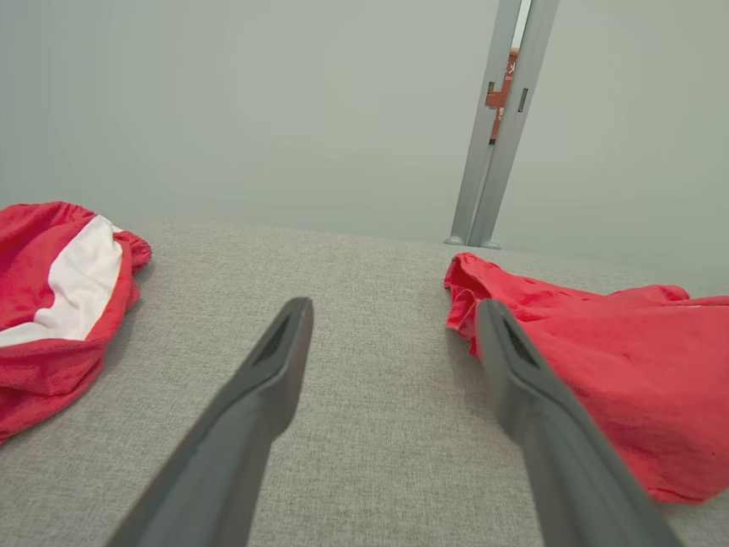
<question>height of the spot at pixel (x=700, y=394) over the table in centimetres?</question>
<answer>5.6 cm</answer>
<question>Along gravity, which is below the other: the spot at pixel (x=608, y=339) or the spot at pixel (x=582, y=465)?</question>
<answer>the spot at pixel (x=608, y=339)</answer>
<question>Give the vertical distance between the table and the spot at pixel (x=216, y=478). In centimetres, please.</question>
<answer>12.5 cm</answer>
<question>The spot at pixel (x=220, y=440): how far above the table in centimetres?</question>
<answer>12.6 cm</answer>
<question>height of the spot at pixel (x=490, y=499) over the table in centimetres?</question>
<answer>0.0 cm</answer>
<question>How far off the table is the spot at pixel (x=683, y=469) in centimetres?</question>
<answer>2.7 cm</answer>
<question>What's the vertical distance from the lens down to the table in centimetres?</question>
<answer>18.7 cm</answer>
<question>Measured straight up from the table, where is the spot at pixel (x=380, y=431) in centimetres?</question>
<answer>0.0 cm</answer>
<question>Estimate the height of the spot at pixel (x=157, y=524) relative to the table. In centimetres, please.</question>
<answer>12.6 cm</answer>
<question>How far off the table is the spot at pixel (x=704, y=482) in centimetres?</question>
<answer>2.6 cm</answer>
